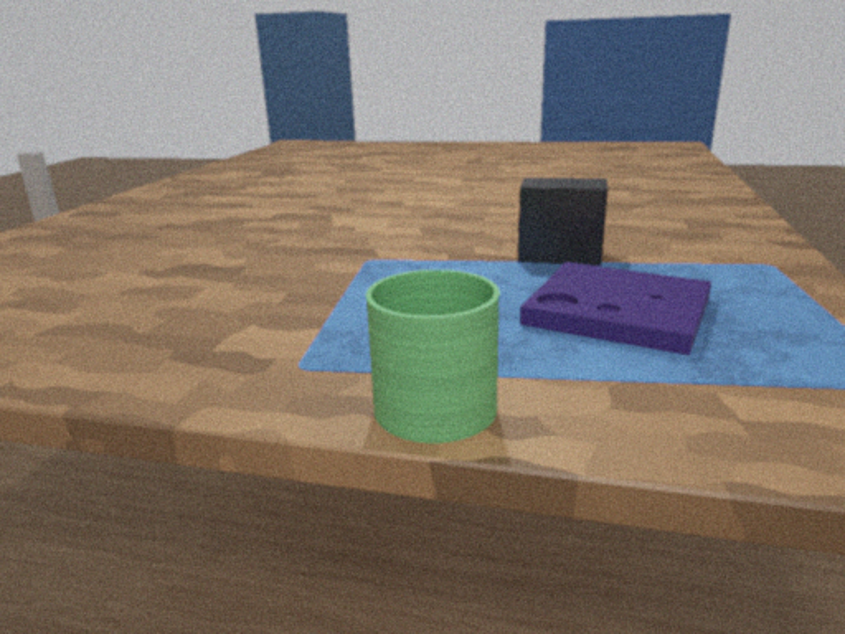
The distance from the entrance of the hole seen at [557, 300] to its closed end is 0.6 centimetres.
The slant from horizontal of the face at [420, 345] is 90°.
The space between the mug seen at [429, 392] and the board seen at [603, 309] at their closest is 7.2 centimetres.
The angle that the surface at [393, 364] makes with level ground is 90°.
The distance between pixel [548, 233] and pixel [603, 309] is 15.5 centimetres.
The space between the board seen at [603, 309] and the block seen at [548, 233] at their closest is 4.2 centimetres.
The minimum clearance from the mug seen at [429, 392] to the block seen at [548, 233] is 21.6 centimetres.
